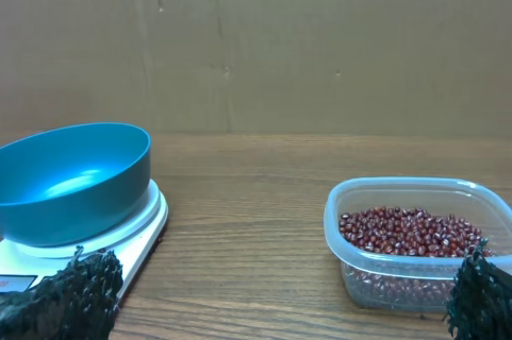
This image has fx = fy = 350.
Would translating the gripper in the image's +x direction increase its horizontal distance from the scale located at (13, 267)? Format: JSON
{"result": true}
gripper too close to the blue bowl located at (30, 184). which way should it move sideways, left or right? Format: JSON
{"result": "right"}
To head to the blue bowl located at (30, 184), should the scale located at (13, 267) move down or up in the image? Format: JSON
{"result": "up"}
